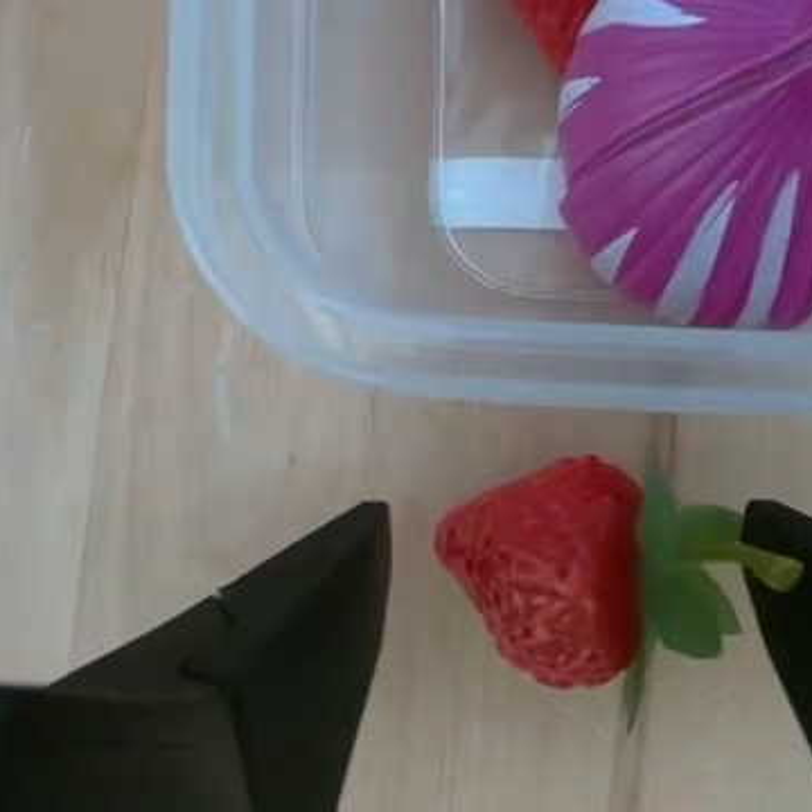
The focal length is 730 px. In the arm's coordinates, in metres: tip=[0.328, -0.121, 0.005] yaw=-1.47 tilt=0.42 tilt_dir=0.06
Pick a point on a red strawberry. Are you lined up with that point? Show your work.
Red strawberry: at (537, 540)
Where the gripper would land: (574, 539)
Offset right in the image ≈ -0.007 m
Offset up in the image ≈ 0.002 m
Image right, in the arm's axes = (cos(yaw), sin(yaw)) = (cos(-1.47), sin(-1.47)) = (0.101, -0.995)
Image up, in the arm's axes = (-sin(yaw), cos(yaw)) = (0.995, 0.101)
Move = offset right · image right + offset up · image up = -0.007 · (0.101, -0.995) + 0.002 · (0.995, 0.101) = (0.001, 0.007) m
Goal = tip + move = (0.328, -0.121) + (0.001, 0.007) = (0.329, -0.114) m
Length of the move = √(0.001² + 0.007²) = 0.007 m
Lined up (within 0.02 m)? 0.007 < 0.02, so yes
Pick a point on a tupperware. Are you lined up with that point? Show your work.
Tupperware: at (368, 177)
Where the gripper would land: (574, 539)
Offset right in the image ≈ -0.034 m
Offset up in the image ≈ 0.062 m
Image right, in the arm's axes = (cos(yaw), sin(yaw)) = (cos(-1.47), sin(-1.47)) = (0.101, -0.995)
Image up, in the arm's axes = (-sin(yaw), cos(yaw)) = (0.995, 0.101)
Move = offset right · image right + offset up · image up = -0.034 · (0.101, -0.995) + 0.062 · (0.995, 0.101) = (0.058, 0.040) m
Goal = tip + move = (0.328, -0.121) + (0.058, 0.040) = (0.386, -0.081) m
Length of the move = √(0.058² + 0.040²) = 0.070 m
Lined up (within 0.02 m)? 0.070 ≥ 0.02, so no
